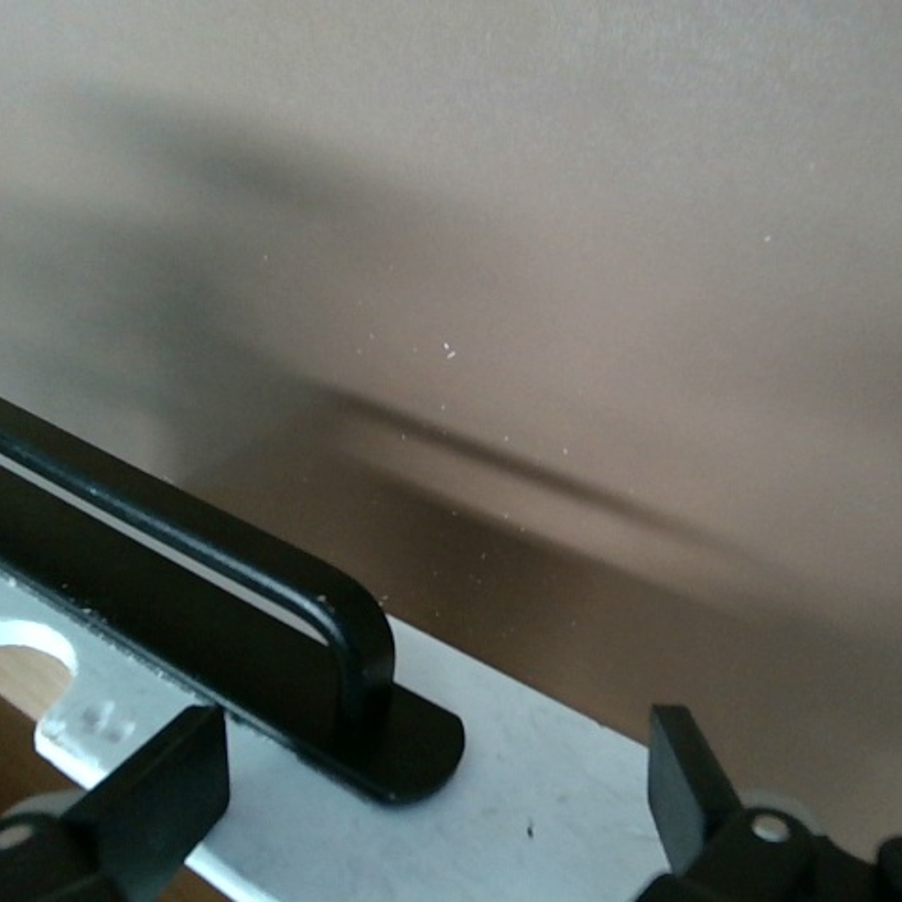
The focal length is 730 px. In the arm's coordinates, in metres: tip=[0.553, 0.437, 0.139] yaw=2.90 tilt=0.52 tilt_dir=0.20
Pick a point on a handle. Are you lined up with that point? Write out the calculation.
Handle: pixel (147, 517)
Spot straight below the gripper: (441, 718)
Offset right in the picture ≈ -0.059 m
Offset up in the picture ≈ 0.047 m
Picture right, in the arm's axes = (cos(yaw), sin(yaw)) = (cos(2.90), sin(2.90)) = (-0.971, 0.239)
Picture up, in the arm's axes = (-sin(yaw), cos(yaw)) = (-0.239, -0.971)
Move = offset right × picture right + offset up × picture up = -0.059 × (-0.971, 0.239) + 0.047 × (-0.239, -0.971) = (0.046, -0.060) m
Target = tip + move = (0.553, 0.437) + (0.046, -0.060) = (0.599, 0.377) m
Length of the move = √(0.046² + (-0.060)²) = 0.076 m
Lined up (within 0.02 m)? 0.076 ≥ 0.02, so no
